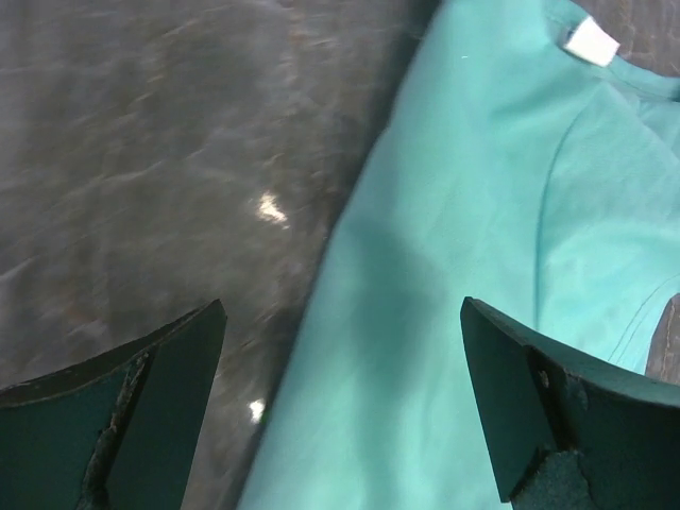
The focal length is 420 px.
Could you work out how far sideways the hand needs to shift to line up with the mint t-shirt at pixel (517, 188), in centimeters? right by 8.2 centimeters
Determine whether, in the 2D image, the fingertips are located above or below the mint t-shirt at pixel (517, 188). below
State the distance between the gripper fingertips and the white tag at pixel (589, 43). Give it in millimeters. 186 millimeters
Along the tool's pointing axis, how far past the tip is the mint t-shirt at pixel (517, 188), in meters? 0.068 meters
